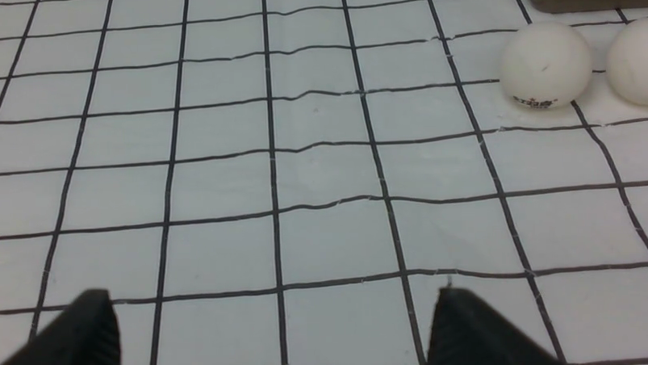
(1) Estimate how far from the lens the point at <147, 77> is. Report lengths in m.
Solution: Approx. 0.383 meters.
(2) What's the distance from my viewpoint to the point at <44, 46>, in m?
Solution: Approx. 0.408 meters.
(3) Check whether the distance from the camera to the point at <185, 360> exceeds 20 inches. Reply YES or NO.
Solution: NO.
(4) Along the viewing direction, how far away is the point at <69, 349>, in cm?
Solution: Approx. 9.1 centimeters.
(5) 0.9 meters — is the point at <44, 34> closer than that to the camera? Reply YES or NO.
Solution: YES.
